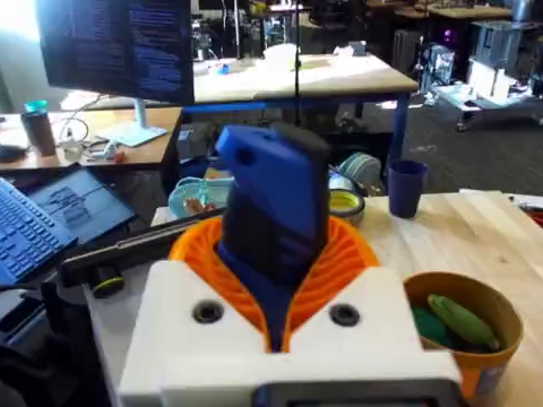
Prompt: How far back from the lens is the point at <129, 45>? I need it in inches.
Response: It's roughly 57.6 inches from the lens.

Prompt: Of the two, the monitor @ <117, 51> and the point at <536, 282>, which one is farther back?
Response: The monitor @ <117, 51> sits farther back.

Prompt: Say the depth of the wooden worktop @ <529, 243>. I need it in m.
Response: 0.783 meters from the camera.

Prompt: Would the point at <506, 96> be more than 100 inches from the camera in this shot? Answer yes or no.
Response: Yes

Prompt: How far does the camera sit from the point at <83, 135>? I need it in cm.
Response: About 169.7 centimeters.

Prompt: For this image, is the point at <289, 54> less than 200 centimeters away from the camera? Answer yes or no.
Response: No

